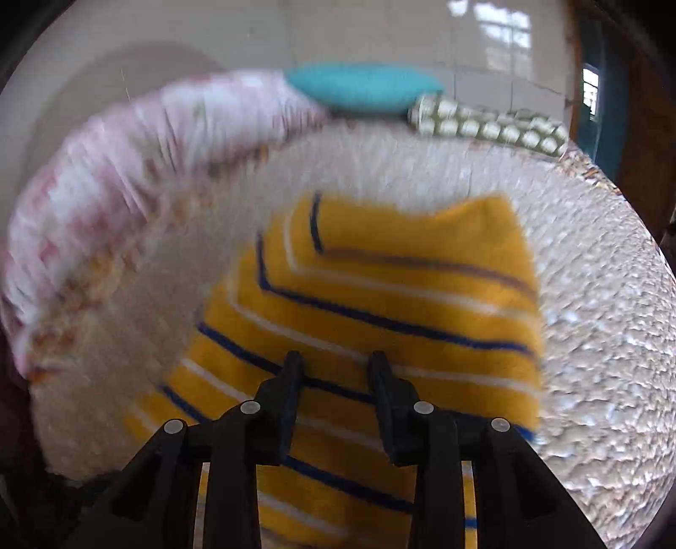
Question: Using depth, how far is the spot at pixel (x=438, y=250) from the spot at pixel (x=384, y=241)?
Answer: 0.036 m

Question: Next, the distance between the spot at pixel (x=171, y=308) and the spot at pixel (x=208, y=194).
Answer: 0.311 m

Question: Let me know the depth of the spot at pixel (x=499, y=290).
Answer: 0.118 m

Question: What distance separates the spot at pixel (x=384, y=241) from the camera?
Answer: 0.164 m

Question: Distance of the spot at pixel (x=208, y=194) from the lens?
Answer: 0.447 m

